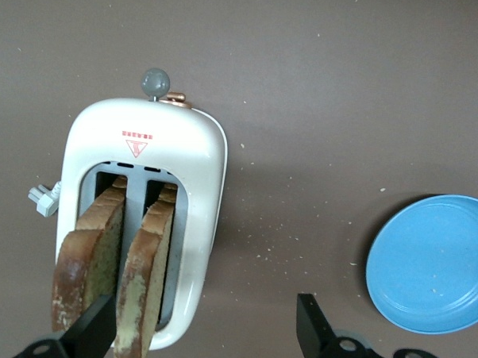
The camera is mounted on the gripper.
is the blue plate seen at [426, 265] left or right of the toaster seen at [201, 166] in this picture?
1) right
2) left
1

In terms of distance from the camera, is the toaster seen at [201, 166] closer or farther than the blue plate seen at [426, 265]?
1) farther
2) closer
2

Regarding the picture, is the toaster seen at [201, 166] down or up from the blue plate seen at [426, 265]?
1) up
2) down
1

